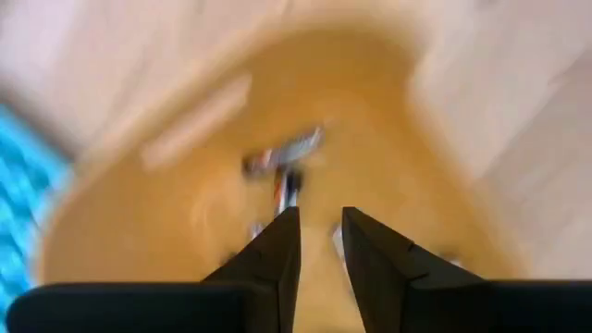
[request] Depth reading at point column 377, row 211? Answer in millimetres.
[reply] About 148 mm.
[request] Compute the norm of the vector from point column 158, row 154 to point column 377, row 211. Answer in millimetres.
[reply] ~119 mm
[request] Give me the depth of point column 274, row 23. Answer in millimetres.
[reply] Estimated at 149 mm.
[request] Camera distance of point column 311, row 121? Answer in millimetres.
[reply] Estimated at 150 mm.
